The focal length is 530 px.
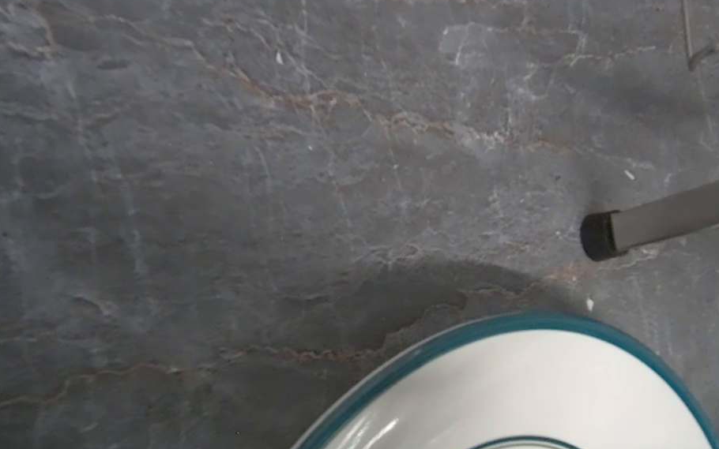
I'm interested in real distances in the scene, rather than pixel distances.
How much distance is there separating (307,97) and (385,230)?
38 millimetres

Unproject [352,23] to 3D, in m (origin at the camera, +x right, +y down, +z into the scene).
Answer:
(-0.001, -0.050, 0.153)

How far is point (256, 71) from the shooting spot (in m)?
0.14

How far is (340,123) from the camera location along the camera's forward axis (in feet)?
0.48

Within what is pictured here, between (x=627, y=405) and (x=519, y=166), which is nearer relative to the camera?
(x=627, y=405)

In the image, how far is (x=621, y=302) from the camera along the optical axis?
18.5 cm

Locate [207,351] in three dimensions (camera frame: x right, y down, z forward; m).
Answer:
(-0.034, 0.027, 0.121)

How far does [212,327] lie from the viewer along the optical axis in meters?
0.12

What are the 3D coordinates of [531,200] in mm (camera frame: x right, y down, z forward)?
(57, -7, 172)

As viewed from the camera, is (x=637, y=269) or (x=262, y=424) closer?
(x=262, y=424)

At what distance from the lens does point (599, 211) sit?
0.612ft

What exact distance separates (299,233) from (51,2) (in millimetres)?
67

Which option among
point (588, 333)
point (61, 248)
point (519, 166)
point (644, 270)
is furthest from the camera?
point (644, 270)

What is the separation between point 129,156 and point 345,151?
52 millimetres

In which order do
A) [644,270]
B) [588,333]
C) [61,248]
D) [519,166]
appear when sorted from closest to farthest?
1. [61,248]
2. [588,333]
3. [519,166]
4. [644,270]

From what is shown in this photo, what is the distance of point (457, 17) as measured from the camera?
171 mm

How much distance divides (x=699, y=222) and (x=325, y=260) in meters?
0.10

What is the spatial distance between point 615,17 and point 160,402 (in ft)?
0.66

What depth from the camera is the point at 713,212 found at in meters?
0.14

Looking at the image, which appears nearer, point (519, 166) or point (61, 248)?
point (61, 248)

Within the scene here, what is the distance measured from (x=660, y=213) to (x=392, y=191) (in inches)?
3.24

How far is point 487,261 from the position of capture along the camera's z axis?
0.16 meters

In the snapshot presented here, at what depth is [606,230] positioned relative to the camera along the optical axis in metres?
0.17
